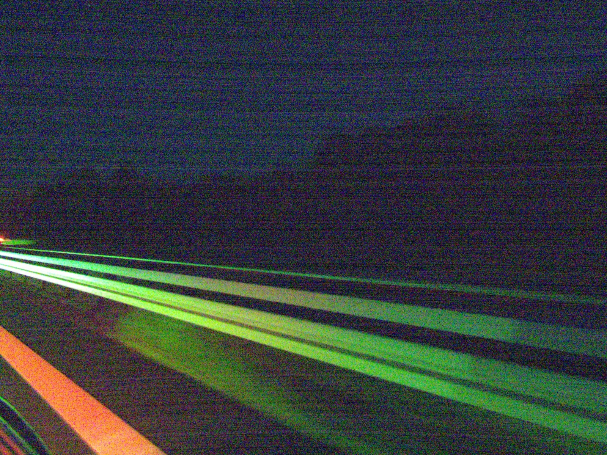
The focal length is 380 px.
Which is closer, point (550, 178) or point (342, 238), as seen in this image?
point (550, 178)

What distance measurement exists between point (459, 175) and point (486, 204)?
2.94m

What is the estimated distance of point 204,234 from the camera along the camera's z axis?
1853 inches

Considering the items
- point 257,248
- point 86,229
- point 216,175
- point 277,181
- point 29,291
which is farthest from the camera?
point 86,229

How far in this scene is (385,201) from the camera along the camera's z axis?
30494mm

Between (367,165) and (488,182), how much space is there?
9.57 meters

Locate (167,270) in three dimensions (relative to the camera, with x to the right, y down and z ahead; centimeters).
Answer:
(-367, 113, 1030)

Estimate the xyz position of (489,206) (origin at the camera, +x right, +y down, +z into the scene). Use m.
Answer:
(14.23, -1.57, 28.66)

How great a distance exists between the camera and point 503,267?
64.5 ft

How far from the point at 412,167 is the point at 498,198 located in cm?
694

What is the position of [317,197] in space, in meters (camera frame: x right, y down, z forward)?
(1.33, -2.72, 35.46)

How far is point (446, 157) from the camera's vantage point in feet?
94.3

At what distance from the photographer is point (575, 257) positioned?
19.7 metres

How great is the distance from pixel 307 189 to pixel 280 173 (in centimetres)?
673

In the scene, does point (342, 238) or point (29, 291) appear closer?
point (29, 291)

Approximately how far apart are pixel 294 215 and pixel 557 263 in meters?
23.3

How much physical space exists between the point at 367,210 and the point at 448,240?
7105mm

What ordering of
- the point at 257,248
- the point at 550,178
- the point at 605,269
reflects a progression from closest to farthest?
1. the point at 605,269
2. the point at 550,178
3. the point at 257,248

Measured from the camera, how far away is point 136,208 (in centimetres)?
5970

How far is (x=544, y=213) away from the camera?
889 inches

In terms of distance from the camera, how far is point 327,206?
3859 cm

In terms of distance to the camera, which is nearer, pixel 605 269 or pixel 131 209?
pixel 605 269

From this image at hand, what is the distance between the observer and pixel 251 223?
42.5 meters
